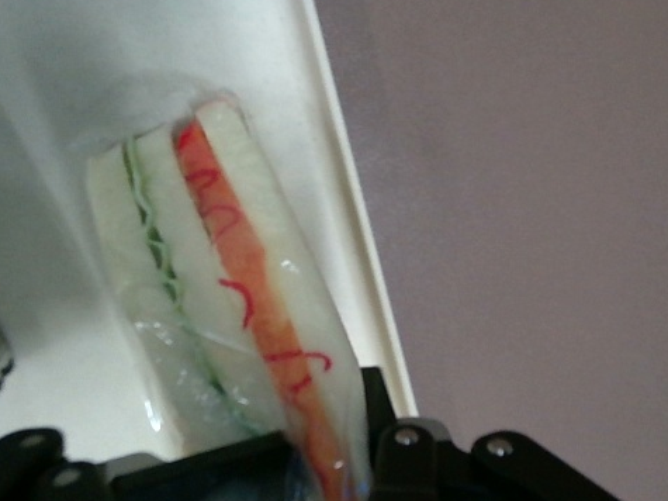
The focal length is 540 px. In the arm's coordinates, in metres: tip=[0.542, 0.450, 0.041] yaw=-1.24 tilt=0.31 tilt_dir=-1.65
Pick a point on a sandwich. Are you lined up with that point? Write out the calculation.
Sandwich: pixel (224, 273)
Spot straight below the gripper: (311, 316)
Offset right in the image ≈ -0.030 m
Offset up in the image ≈ 0.040 m
Image right, in the arm's axes = (cos(yaw), sin(yaw)) = (cos(-1.24), sin(-1.24)) = (0.325, -0.946)
Image up, in the arm's axes = (-sin(yaw), cos(yaw)) = (0.946, 0.325)
Move = offset right × image right + offset up × image up = -0.030 × (0.325, -0.946) + 0.040 × (0.946, 0.325) = (0.028, 0.041) m
New position = tip + move = (0.542, 0.450) + (0.028, 0.041) = (0.570, 0.491) m
Distance to move = √(0.028² + 0.041²) = 0.050 m
Lined up (within 0.02 m)? 0.050 ≥ 0.02, so no
